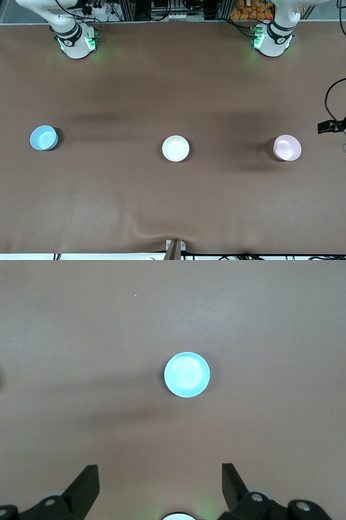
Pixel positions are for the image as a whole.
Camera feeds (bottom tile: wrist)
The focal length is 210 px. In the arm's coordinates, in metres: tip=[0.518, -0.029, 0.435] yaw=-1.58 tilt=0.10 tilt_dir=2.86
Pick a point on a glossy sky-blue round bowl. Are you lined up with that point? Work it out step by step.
Glossy sky-blue round bowl: at (187, 374)
Where the gripper would land: (173, 379)
Error right in the image ≈ 0.040 m
Error up in the image ≈ 0.010 m
Image right, in the arm's axes = (cos(yaw), sin(yaw)) = (cos(-1.58), sin(-1.58)) = (-0.009, -1.000)
Image up, in the arm's axes = (-sin(yaw), cos(yaw)) = (1.000, -0.009)
Move = error right × image right + error up × image up = 0.040 × (-0.009, -1.000) + 0.010 × (1.000, -0.009) = (0.010, -0.040) m
Target = tip + move = (0.518, -0.029) + (0.010, -0.040) = (0.528, -0.069) m
Distance to move = √(0.010² + (-0.040)²) = 0.041 m
Lined up (within 0.02 m)? 0.041 ≥ 0.02, so no
